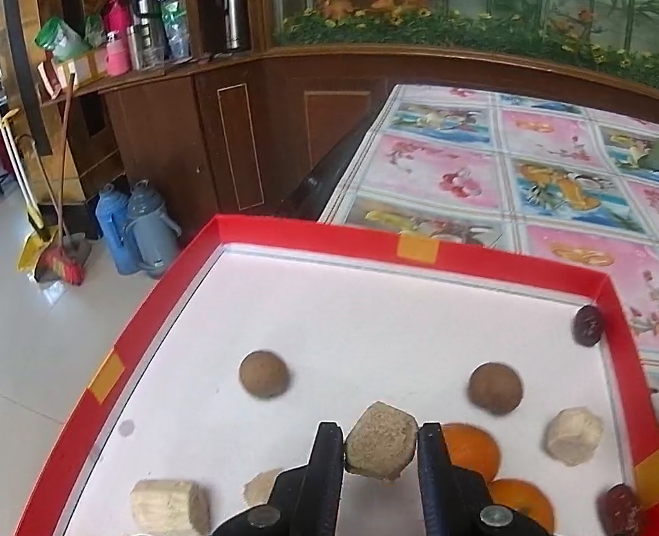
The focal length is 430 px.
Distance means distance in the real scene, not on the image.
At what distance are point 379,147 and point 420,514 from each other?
37.2 centimetres

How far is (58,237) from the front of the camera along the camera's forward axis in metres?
1.68

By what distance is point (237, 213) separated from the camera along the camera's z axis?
64.09 inches

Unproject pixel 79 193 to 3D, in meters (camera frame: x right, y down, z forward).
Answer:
(-1.195, -0.389, 1.766)

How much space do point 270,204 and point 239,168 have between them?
20.9 cm

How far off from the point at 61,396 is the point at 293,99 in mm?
1264

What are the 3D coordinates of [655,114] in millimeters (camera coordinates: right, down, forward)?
(1020, -547, 1015)

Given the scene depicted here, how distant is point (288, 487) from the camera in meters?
0.09

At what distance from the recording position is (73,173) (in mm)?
1708

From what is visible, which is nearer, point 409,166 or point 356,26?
point 409,166

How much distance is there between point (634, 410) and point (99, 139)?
2.18m

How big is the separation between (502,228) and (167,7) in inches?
63.88

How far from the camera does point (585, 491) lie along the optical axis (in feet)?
0.48

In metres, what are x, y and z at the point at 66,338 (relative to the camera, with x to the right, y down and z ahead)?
(-1.015, 0.230, 1.391)

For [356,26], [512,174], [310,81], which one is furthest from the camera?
[310,81]

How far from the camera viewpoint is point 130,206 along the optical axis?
1.45 metres

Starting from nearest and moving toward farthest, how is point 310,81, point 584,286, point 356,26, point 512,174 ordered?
point 584,286
point 512,174
point 356,26
point 310,81

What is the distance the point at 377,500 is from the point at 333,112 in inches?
54.51

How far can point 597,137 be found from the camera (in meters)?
0.49

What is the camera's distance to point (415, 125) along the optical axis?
0.51 m

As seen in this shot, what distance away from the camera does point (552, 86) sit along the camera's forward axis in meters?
1.10

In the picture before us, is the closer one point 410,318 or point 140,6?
point 410,318
